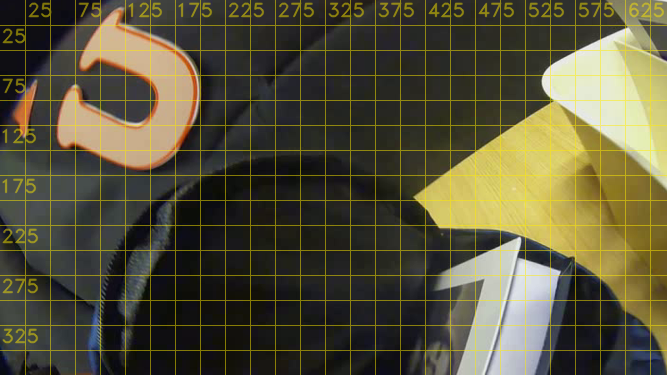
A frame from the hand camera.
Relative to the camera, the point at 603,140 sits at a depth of 5 inches.
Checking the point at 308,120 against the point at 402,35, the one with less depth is the point at 402,35.
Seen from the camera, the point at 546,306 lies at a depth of 3 inches.
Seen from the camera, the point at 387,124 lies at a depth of 18 inches.
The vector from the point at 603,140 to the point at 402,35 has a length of 11 inches.
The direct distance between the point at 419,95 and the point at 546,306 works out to 15 inches.
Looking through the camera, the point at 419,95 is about 16 inches away.
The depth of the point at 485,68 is 14 inches.
